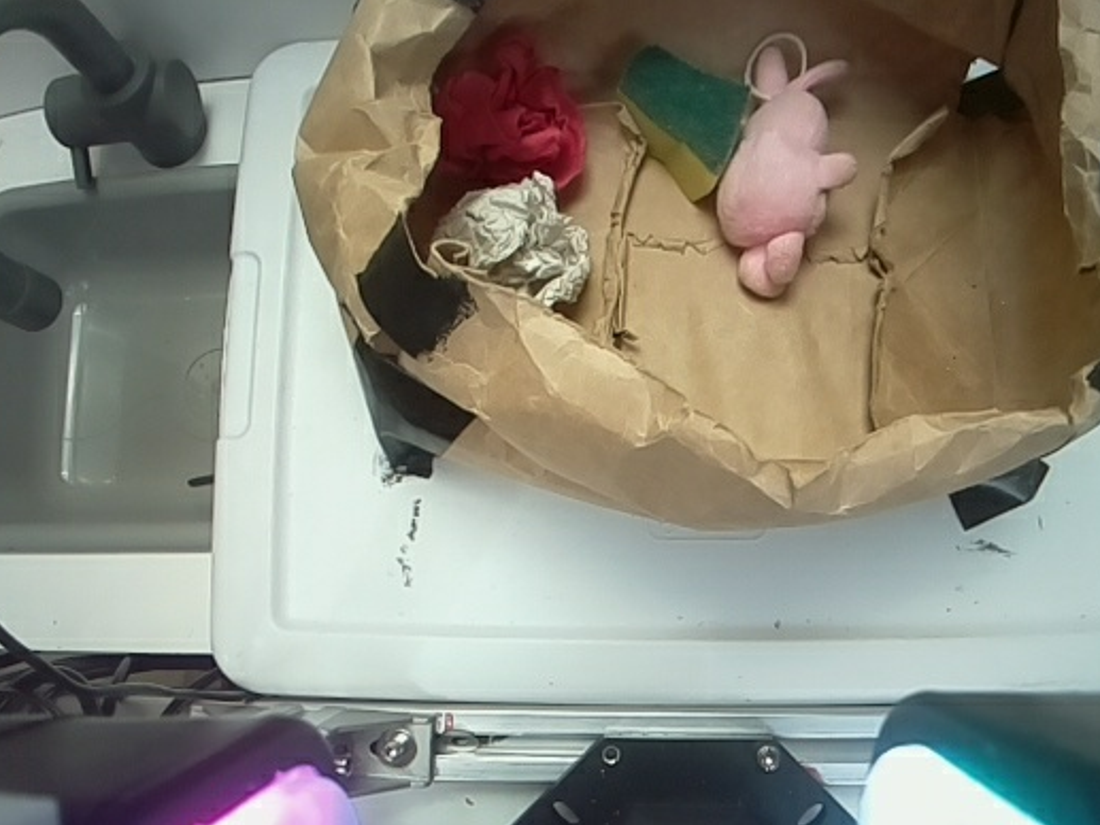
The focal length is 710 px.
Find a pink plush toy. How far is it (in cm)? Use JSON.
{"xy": [784, 145], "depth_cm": 26.2}
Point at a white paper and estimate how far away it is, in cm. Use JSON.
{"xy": [518, 237], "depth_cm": 24.8}
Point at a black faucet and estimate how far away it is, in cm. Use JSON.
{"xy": [147, 115], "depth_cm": 30.3}
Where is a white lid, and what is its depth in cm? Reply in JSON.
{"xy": [684, 598], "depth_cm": 28.4}
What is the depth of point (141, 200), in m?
0.338
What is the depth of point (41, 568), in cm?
33.0
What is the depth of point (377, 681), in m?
0.288
